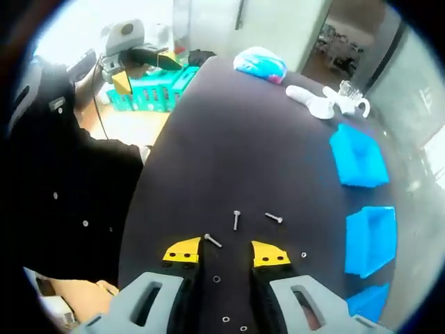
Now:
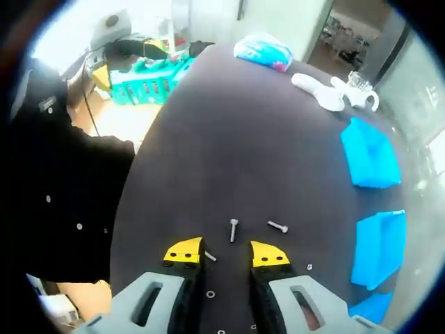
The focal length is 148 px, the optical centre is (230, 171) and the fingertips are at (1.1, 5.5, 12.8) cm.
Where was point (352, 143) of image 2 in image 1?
[340, 147]
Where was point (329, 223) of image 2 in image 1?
[320, 218]
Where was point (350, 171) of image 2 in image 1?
[338, 172]
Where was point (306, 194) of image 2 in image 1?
[298, 192]
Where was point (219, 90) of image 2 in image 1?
[221, 101]
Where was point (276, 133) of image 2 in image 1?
[271, 140]
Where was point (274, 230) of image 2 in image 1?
[271, 221]
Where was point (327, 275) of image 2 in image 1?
[322, 267]
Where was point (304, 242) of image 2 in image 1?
[298, 234]
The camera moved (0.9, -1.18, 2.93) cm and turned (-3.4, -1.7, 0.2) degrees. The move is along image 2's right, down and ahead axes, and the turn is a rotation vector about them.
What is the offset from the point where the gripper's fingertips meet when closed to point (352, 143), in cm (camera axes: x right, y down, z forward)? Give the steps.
Same point in image 1: (340, 147)
Lens distortion: too large to triangulate
Estimated depth ~ 19.9 cm
Right of the camera ~ 22.4 cm
Down from the camera ~ -5.2 cm
From the fingertips = (right, down, depth) - fingertips = (22.4, -5.2, 19.9) - (1.1, 5.5, 12.8) = (21.3, -10.7, 7.1) cm
Is that point where the fingertips would close? no
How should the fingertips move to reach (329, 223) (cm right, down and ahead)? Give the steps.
Same point in image 1: (320, 218)
Lens distortion: too large to triangulate
Estimated depth ~ 16.6 cm
Right of the camera ~ 14.0 cm
Down from the camera ~ 7.2 cm
From the fingertips = (right, down, depth) - fingertips = (14.0, 7.2, 16.6) - (1.1, 5.5, 12.8) = (12.9, 1.7, 3.8) cm
Is that point where the fingertips would close? no
